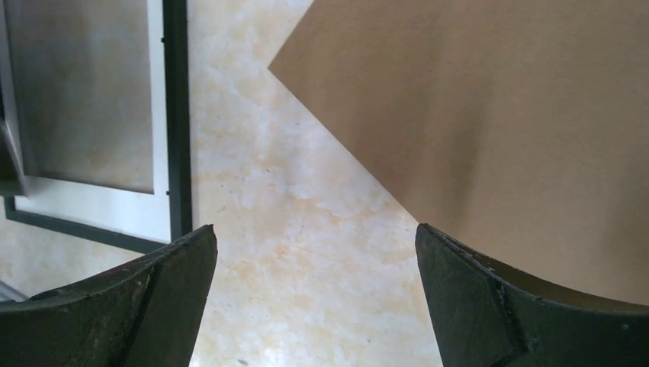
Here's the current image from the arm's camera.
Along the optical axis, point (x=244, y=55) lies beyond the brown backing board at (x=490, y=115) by 7.0 cm.
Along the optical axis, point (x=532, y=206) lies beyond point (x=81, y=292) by 13.6 cm.
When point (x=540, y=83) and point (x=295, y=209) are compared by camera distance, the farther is point (x=295, y=209).
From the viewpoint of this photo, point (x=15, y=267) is 49.6 cm away.
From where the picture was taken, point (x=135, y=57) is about 33.6 cm away.
